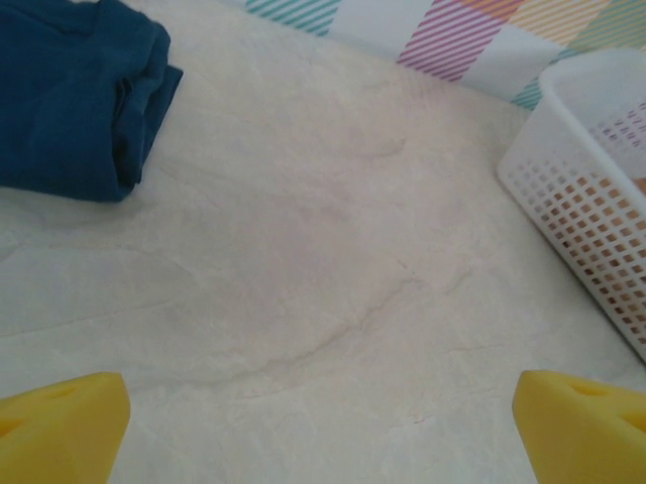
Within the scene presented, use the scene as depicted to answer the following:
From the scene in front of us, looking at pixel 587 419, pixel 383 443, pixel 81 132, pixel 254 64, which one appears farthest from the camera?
pixel 254 64

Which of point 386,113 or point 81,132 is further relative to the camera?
point 386,113

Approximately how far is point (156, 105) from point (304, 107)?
0.431 ft

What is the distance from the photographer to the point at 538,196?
376 millimetres

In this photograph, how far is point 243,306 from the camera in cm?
25.2

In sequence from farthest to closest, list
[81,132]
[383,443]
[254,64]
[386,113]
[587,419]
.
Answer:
1. [386,113]
2. [254,64]
3. [383,443]
4. [81,132]
5. [587,419]

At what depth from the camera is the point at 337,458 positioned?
9.11 inches

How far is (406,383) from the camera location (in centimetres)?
27.0

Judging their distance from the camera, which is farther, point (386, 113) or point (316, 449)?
point (386, 113)

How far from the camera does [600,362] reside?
349 millimetres

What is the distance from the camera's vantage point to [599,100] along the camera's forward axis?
439 mm

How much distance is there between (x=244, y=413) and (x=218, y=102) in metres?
0.235

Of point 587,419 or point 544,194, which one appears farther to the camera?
point 544,194

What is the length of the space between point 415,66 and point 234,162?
27.8 centimetres

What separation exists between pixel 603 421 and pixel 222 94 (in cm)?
32.6

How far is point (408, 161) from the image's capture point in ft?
1.225

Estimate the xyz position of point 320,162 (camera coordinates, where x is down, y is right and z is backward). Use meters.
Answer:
(-0.067, 0.003, -0.331)

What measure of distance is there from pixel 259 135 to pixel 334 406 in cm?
21.1

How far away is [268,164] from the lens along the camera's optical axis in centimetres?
31.1

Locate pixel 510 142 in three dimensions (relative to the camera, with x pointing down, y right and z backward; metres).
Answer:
(-0.116, 0.223, -0.455)

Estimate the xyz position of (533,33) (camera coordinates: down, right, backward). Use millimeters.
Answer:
(-230, 237, -429)

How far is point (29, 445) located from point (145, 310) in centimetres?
17.1

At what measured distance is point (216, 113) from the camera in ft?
1.031
